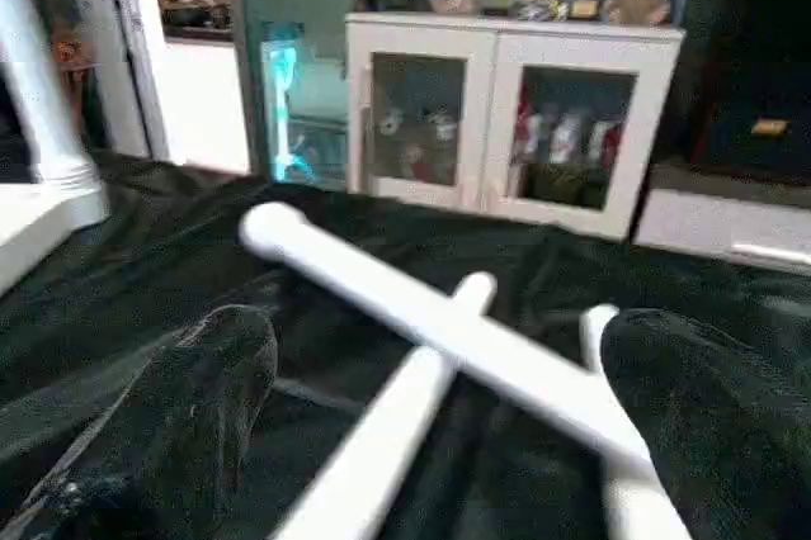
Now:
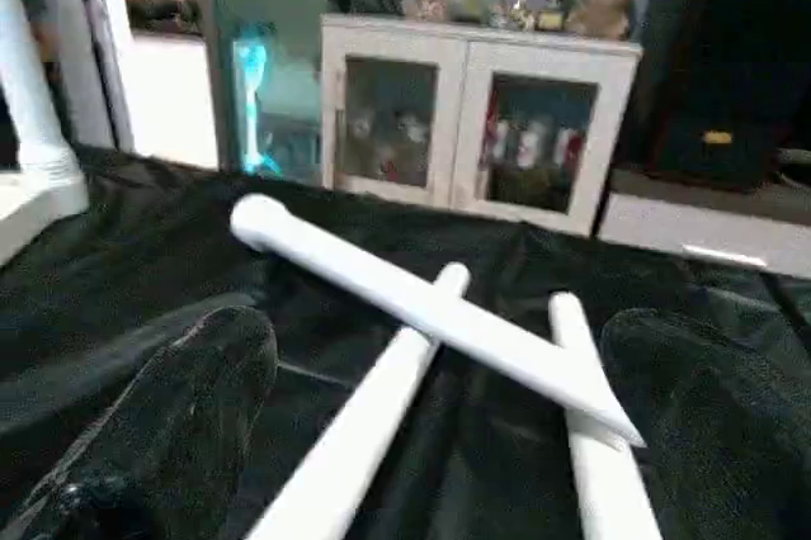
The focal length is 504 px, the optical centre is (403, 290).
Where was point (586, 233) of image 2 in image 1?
[623, 234]
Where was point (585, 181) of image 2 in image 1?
[623, 177]
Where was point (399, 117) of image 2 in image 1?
[427, 114]
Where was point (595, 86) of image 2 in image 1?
[633, 76]
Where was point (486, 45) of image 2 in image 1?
[516, 37]
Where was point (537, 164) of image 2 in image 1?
[572, 159]
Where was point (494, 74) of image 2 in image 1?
[524, 67]
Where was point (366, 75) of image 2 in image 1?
[393, 72]
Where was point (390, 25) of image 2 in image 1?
[417, 21]
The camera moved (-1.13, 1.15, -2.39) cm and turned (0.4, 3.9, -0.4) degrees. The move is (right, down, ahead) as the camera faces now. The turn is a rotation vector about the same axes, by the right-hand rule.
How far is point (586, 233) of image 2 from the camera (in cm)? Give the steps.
In image 1: (623, 234)
Lens distortion: small
Corrected for the turn = (623, 234) rotated by (-0.4, -3.9, 0.4) degrees = (583, 240)
Parallax in y = 240 - 233 = 7 px, too small to triangulate
Depth by eye ≈ 116.1 cm
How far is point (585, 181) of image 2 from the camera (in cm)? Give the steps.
In image 1: (623, 177)
Lens distortion: small
Corrected for the turn = (623, 177) rotated by (-0.4, -3.9, 0.4) degrees = (584, 185)
Parallax in y = 185 - 181 = 4 px, too small to triangulate
Depth by eye ≈ 110.2 cm
